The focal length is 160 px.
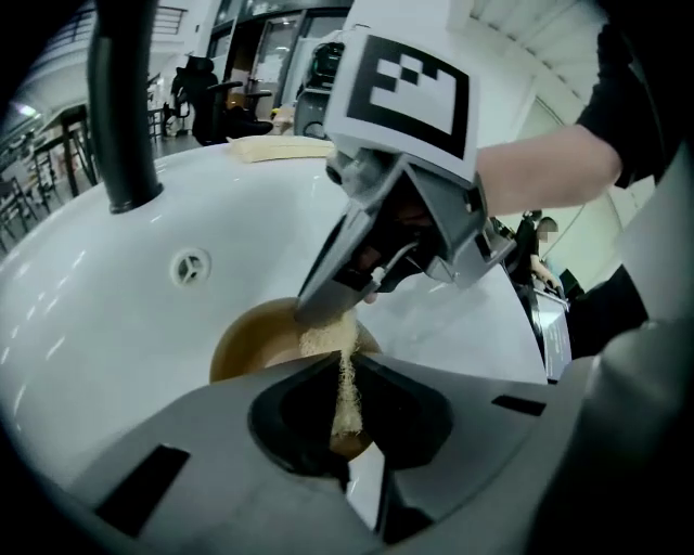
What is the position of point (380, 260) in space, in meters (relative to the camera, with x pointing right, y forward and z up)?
(0.025, 0.112, 0.009)

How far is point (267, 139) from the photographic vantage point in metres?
0.18

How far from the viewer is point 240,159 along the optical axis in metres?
0.14

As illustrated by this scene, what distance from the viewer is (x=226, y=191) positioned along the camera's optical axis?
11.6 centimetres

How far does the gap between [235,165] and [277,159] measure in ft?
0.19

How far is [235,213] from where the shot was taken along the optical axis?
122mm

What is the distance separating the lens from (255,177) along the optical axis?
0.14 meters

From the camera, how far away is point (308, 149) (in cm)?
22.2

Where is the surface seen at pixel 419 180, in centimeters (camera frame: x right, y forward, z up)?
(4.4, 8.3, 5.5)

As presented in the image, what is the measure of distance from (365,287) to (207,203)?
0.14m

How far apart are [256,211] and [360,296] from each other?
0.12 meters

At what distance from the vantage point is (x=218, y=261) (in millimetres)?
117

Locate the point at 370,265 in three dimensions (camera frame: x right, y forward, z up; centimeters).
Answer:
(1.8, 11.3, 0.6)

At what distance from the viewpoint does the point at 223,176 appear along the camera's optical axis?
0.396 feet

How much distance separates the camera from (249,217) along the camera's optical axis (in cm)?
13.1
